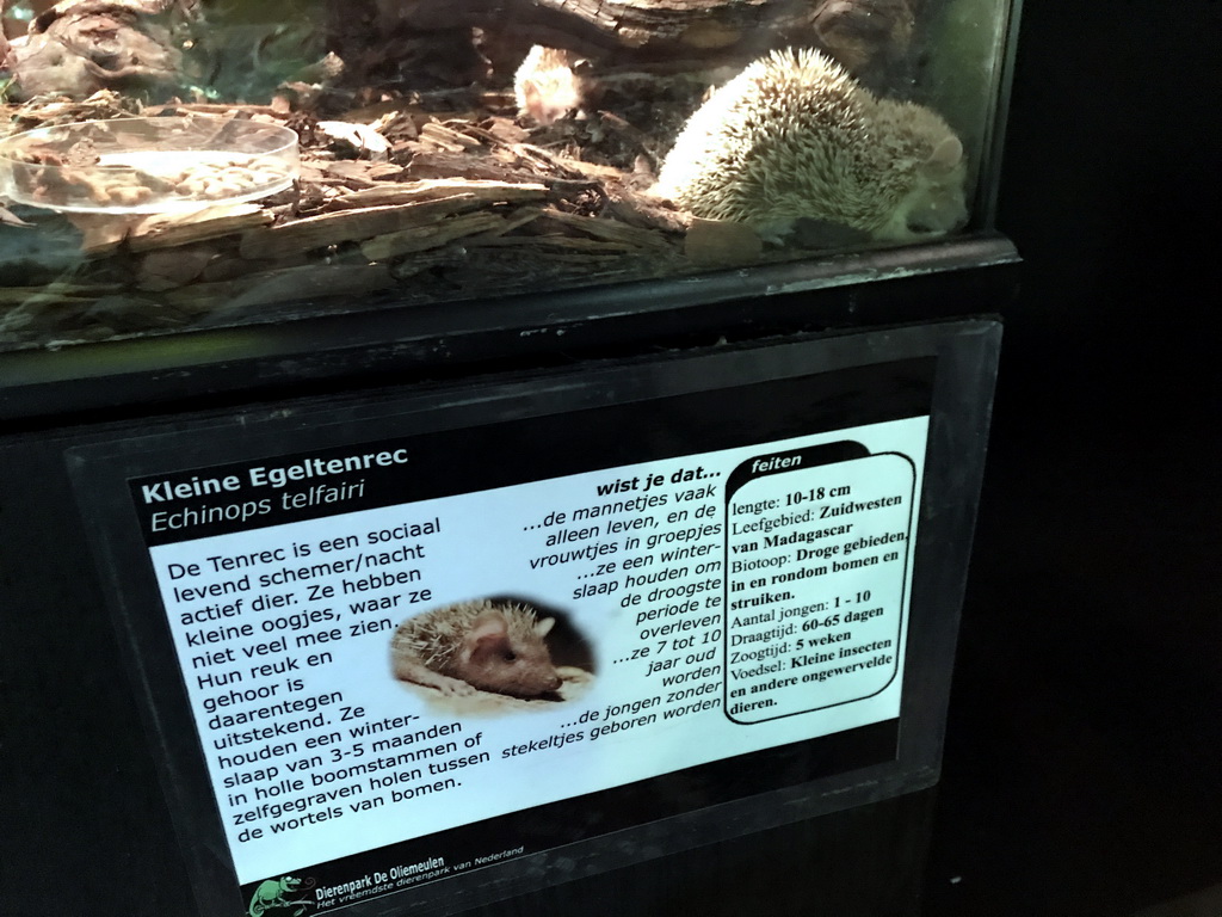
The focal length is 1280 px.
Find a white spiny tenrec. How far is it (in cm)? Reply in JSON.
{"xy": [815, 154], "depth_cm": 62.2}
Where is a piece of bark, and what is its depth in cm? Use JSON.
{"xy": [349, 226], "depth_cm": 57.4}
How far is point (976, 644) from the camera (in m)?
0.760
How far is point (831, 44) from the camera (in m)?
0.607
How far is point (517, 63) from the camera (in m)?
0.576
